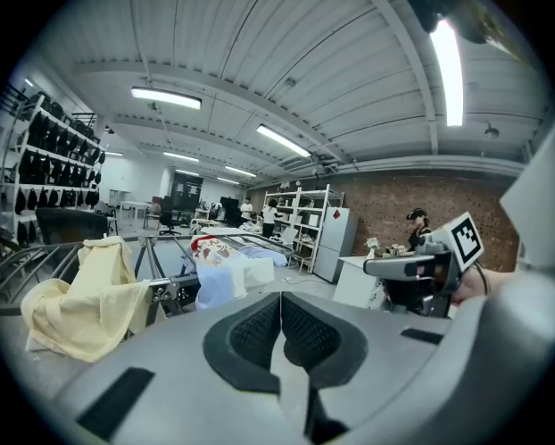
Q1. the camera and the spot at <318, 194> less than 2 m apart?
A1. No.

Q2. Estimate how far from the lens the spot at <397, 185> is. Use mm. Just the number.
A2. 2092

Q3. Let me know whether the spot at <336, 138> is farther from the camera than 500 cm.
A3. No.

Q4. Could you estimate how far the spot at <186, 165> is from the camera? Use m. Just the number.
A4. 4.484

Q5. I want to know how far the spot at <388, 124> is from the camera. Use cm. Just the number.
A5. 150.5

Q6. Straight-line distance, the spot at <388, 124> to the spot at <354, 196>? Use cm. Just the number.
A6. 170.2

